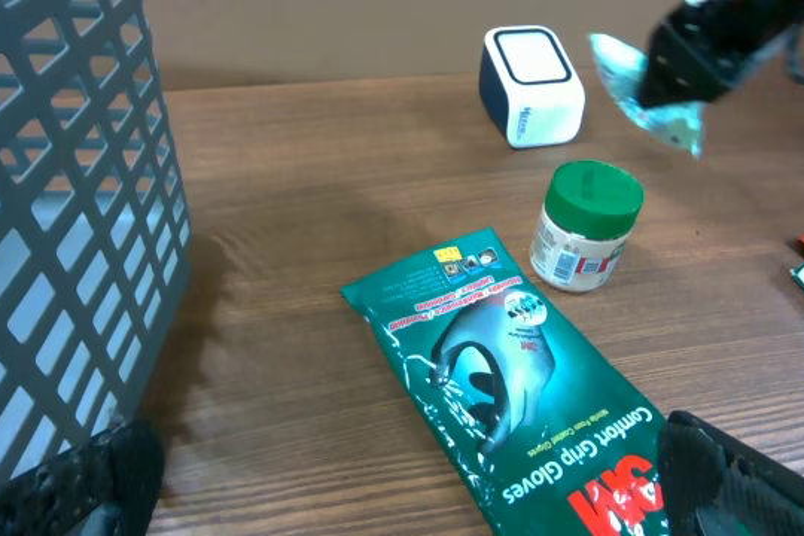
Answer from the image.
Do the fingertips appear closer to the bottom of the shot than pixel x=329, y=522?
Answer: nope
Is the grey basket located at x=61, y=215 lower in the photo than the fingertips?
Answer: nope
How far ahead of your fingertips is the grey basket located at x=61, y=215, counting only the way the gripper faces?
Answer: approximately 11.1 cm
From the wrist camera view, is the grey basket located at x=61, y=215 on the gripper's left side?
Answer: yep
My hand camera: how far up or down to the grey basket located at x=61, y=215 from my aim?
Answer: up 0.7 cm
